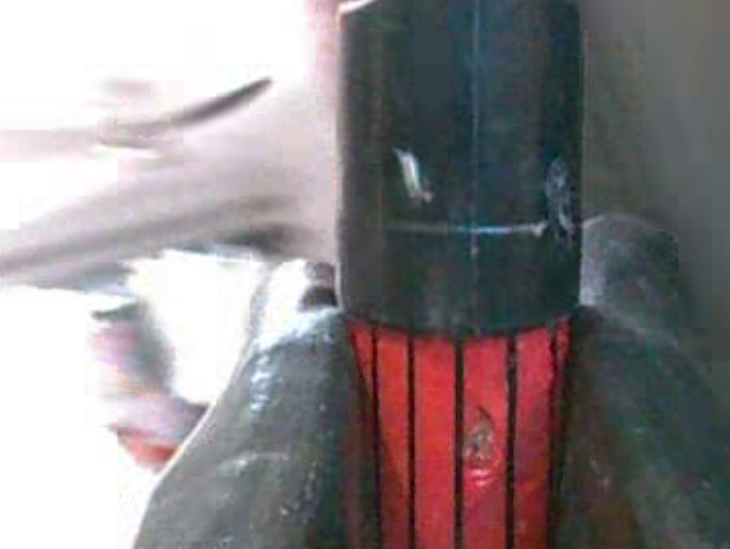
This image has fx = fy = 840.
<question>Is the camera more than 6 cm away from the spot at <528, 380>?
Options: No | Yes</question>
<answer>Yes</answer>
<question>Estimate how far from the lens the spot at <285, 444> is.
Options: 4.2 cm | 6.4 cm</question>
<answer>6.4 cm</answer>
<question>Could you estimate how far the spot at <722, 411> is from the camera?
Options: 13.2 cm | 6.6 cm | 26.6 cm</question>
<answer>6.6 cm</answer>
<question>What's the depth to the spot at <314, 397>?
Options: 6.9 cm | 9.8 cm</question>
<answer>6.9 cm</answer>
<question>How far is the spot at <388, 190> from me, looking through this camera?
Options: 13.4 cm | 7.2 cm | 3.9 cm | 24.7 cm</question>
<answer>7.2 cm</answer>
